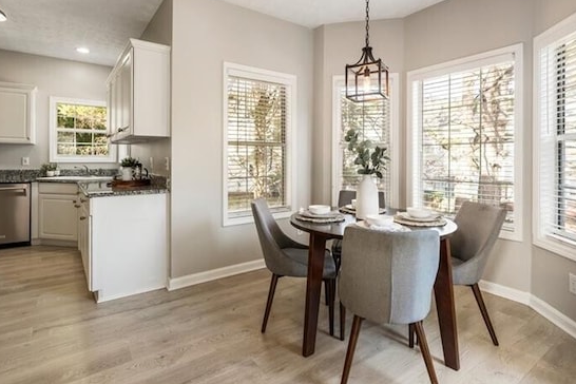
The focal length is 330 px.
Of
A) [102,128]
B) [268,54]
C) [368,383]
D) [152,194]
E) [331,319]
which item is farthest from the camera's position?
[102,128]

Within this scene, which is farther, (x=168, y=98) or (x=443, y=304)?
(x=168, y=98)

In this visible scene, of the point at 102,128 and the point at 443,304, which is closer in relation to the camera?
the point at 443,304

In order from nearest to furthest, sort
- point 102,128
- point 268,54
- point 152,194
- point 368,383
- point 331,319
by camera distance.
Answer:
1. point 368,383
2. point 331,319
3. point 152,194
4. point 268,54
5. point 102,128

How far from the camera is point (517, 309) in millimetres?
2712

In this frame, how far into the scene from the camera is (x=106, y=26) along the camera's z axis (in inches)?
147

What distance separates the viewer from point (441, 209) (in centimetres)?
340

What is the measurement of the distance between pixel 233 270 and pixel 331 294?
142 cm

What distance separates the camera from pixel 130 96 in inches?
115

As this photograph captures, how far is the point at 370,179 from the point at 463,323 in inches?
50.1

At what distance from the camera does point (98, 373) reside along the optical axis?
180 cm

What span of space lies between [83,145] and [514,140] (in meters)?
5.70

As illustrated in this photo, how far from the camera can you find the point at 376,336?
90.2 inches

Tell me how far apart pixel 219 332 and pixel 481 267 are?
70.9 inches

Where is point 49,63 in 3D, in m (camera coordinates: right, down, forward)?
(-3.59, -1.92, 4.75)

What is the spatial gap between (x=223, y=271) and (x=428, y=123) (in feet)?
8.63

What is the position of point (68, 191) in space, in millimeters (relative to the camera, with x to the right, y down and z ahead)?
(-3059, -9, 4432)

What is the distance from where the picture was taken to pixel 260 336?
7.33ft

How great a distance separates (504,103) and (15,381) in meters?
3.99

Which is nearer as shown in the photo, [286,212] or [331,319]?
[331,319]

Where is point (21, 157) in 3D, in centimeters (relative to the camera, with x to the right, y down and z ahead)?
(-392, -51, 466)

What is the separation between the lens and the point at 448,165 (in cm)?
332

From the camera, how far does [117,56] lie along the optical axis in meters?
4.75
